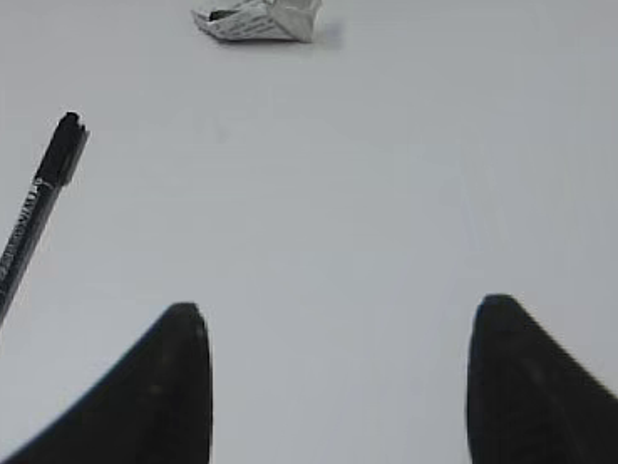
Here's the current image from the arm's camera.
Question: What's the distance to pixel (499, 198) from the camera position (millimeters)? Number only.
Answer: 403

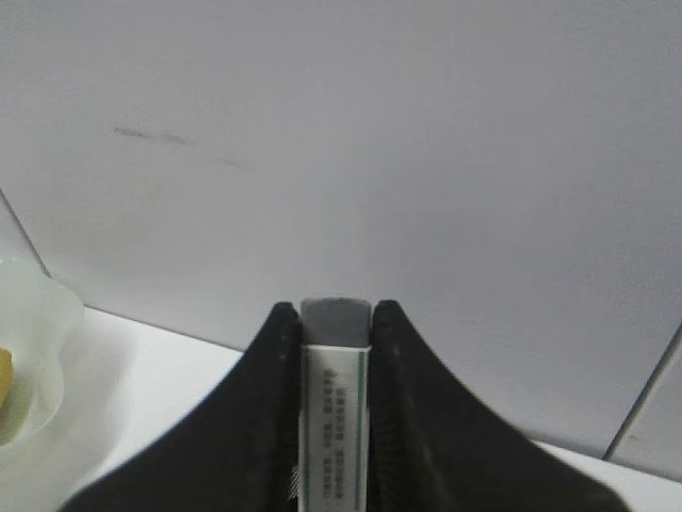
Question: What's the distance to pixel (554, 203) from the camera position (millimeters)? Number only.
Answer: 211

